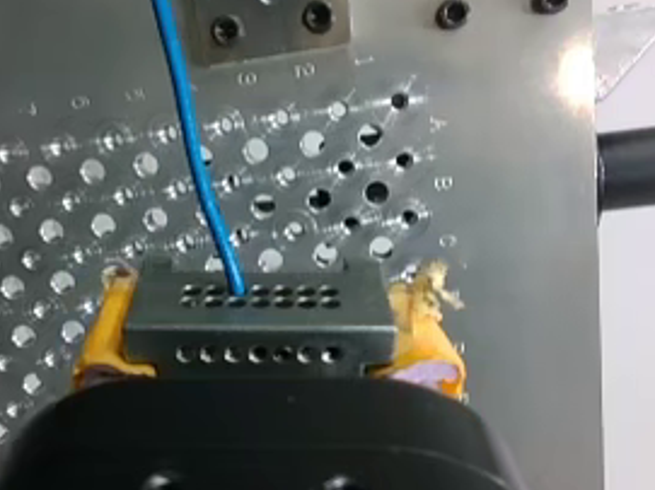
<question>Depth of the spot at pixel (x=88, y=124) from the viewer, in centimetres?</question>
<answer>25.3 centimetres</answer>
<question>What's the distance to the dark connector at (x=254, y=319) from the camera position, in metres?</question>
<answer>0.115 metres</answer>
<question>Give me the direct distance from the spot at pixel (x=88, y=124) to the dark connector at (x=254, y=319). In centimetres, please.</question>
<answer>16.6 centimetres</answer>
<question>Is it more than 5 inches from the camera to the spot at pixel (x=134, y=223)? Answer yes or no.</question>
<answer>Yes</answer>
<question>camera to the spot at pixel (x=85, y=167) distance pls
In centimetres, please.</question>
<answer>25.7 centimetres</answer>
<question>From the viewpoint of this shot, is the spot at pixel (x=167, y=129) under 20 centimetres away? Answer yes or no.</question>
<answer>No</answer>
